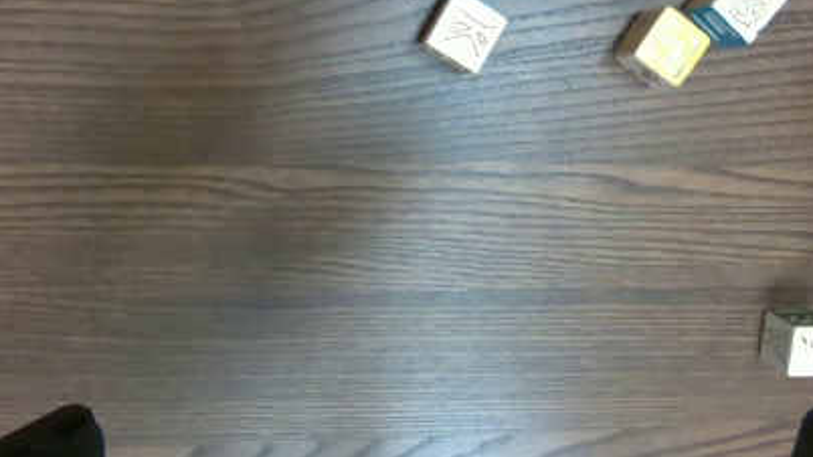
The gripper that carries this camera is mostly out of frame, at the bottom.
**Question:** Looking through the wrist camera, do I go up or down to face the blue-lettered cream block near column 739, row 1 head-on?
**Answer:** up

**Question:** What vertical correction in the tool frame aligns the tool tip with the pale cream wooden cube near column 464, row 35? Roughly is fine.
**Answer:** 1 cm up

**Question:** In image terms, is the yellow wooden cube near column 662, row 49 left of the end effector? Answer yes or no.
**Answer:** no

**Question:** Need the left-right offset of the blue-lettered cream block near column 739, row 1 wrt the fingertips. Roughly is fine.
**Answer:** 15 cm to the right

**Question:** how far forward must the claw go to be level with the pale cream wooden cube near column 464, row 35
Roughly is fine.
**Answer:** 25 cm

